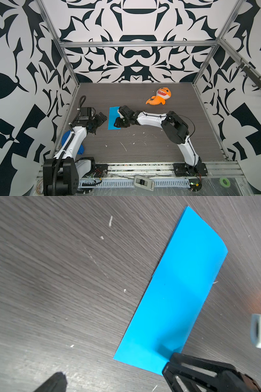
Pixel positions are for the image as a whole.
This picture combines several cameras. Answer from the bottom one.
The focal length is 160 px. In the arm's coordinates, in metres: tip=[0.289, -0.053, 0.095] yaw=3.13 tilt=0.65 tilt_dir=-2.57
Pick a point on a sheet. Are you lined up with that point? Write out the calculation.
Sheet: pixel (174, 292)
Where the gripper would land, going straight down: (94, 334)
Error right in the picture ≈ 0.109 m
Error up in the picture ≈ 0.033 m
Picture right, in the arm's axes = (cos(yaw), sin(yaw)) = (cos(3.13), sin(3.13)) = (-1.000, 0.012)
Picture up, in the arm's axes = (-sin(yaw), cos(yaw)) = (-0.012, -1.000)
Move = error right · picture right + error up · picture up = 0.109 · (-1.000, 0.012) + 0.033 · (-0.012, -1.000) = (-0.109, -0.032) m
Goal = tip + move = (0.289, -0.053) + (-0.109, -0.032) = (0.180, -0.085) m
Distance to move = √((-0.109)² + (-0.032)²) = 0.114 m
Lined up (within 0.02 m)? 0.114 ≥ 0.02, so no
